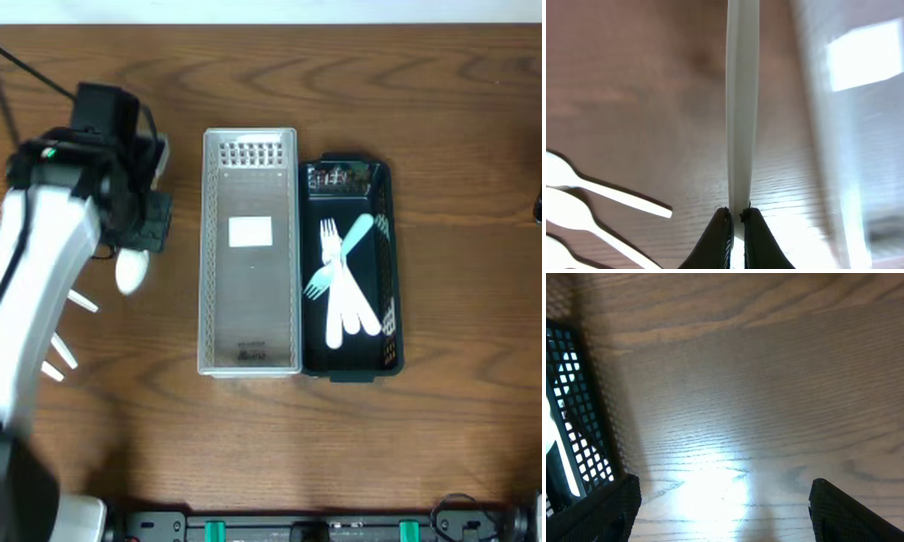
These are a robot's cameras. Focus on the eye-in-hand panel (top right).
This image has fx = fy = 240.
Operator: Please tell me the depth of pixel (611, 225) as seen from the camera. (in centimetres)
Robot: 25.9
Operator: how about pixel (794, 114), is it farther than 36 centimeters from the camera
Robot: No.
Operator: Checking: how far is pixel (590, 97) from my camera right now (centimetres)?
Robot: 23.6
Operator: What's the depth to pixel (656, 97) (centimetres)?
Robot: 23.2
Operator: How far is pixel (888, 242) from where the picture was taken (centimetres)?
Robot: 24.3
Operator: For this image, determine the depth of pixel (691, 172). (in centimetres)
Robot: 24.4
Operator: Find the depth of pixel (881, 96). (in centimetres)
Robot: 21.7
